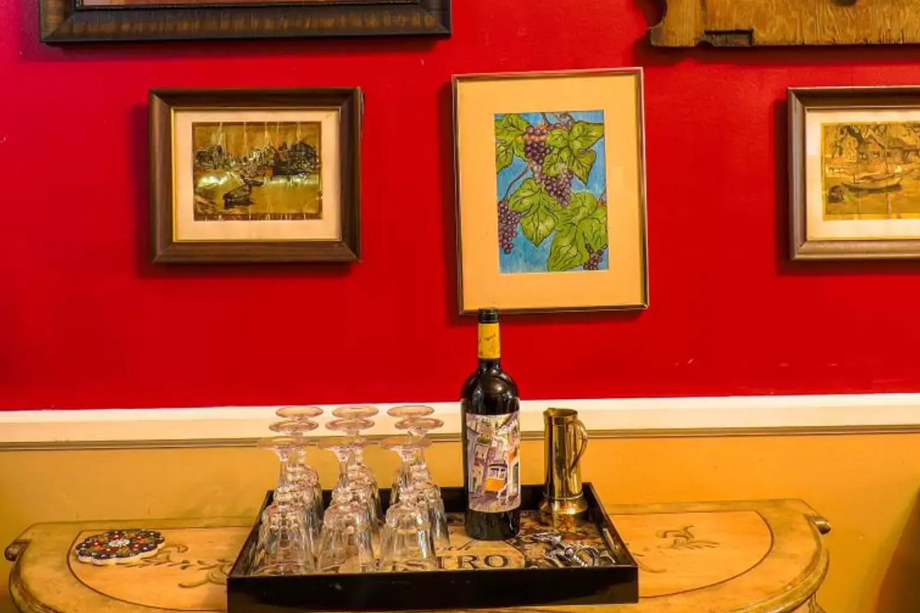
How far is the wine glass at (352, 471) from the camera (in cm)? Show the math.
Endpoints: (371, 404), (372, 525)
Actual span ~ 20.2 cm
Span in the image = sqrt((372 - 371)**2 + (525 - 404)**2) = 121 px
Focal length ~ 1040 px
Distance = focal length * actual span / span in the image = 1040 * 20.2 / 121 = 173.6 cm
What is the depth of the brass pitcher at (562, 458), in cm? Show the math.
Endpoints: (563, 407), (562, 522)
Actual span ~ 20.3 cm
Span in the image = sqrt((563 - 562)**2 + (522 - 407)**2) = 115 px
Distance = focal length * actual span / span in the image = 1040 * 20.3 / 115 = 183.6 cm
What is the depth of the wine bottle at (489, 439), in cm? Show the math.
Endpoints: (490, 308), (489, 540)
Actual span ~ 38.0 cm
Span in the image = sqrt((490 - 489)**2 + (540 - 308)**2) = 232 px
Distance = focal length * actual span / span in the image = 1040 * 38.0 / 232 = 170.3 cm
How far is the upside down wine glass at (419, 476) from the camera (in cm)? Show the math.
Endpoints: (403, 404), (445, 548)
Actual span ~ 24.4 cm
Span in the image = sqrt((445 - 403)**2 + (548 - 404)**2) = 150 px
Distance = focal length * actual span / span in the image = 1040 * 24.4 / 150 = 169.2 cm
